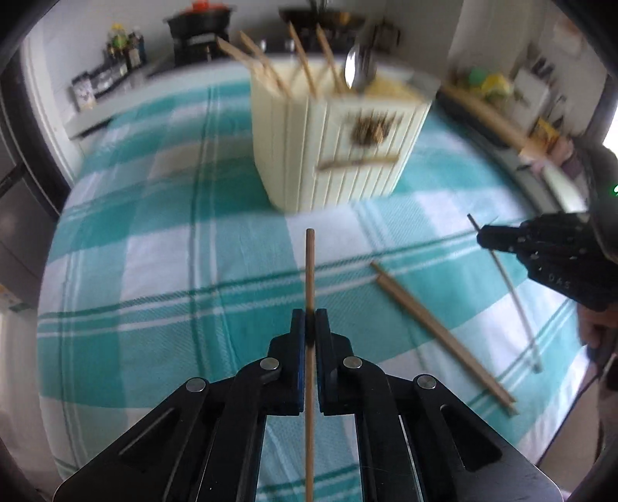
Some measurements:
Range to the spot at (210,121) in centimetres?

34.9 centimetres

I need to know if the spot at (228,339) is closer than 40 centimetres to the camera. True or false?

True

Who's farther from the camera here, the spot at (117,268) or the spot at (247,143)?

The spot at (247,143)

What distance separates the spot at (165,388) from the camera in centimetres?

14.4 centimetres

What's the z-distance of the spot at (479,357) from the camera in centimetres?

17.7 centimetres

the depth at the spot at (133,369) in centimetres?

14.6 centimetres

